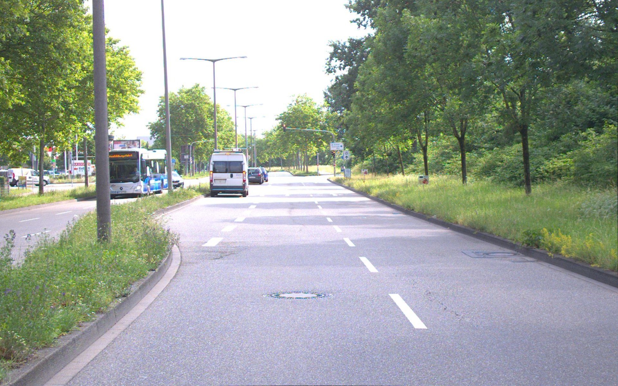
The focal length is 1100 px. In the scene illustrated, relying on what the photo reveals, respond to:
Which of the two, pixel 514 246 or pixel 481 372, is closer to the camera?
pixel 481 372

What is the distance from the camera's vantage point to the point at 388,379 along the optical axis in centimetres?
829

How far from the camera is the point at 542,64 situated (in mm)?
29379

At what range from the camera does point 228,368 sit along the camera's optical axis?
868 cm

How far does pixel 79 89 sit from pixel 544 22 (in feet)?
101

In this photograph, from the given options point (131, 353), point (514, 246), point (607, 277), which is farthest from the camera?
point (514, 246)

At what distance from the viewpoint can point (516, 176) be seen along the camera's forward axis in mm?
50251

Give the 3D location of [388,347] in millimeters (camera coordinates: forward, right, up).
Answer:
(9767, 727, -1397)

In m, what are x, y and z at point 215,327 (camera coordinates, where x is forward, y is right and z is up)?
(10.91, -0.90, -1.36)

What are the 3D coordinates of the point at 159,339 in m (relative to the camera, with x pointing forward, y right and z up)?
(10.22, -1.37, -1.38)

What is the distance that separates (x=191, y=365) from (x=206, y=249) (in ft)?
42.5

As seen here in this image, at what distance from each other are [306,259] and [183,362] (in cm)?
1031

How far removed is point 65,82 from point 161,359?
47.8 meters

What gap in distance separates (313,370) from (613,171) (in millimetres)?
28021

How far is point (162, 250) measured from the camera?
1664cm

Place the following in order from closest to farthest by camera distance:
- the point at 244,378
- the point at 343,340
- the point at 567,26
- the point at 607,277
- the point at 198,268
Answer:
the point at 244,378
the point at 343,340
the point at 607,277
the point at 198,268
the point at 567,26

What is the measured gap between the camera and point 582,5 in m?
25.7

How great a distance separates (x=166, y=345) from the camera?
9.87m

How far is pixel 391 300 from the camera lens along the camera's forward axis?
1323 cm

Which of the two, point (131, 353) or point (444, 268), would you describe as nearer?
point (131, 353)

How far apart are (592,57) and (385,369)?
16.4m

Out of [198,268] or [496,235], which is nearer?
[198,268]

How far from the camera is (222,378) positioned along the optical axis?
819 cm
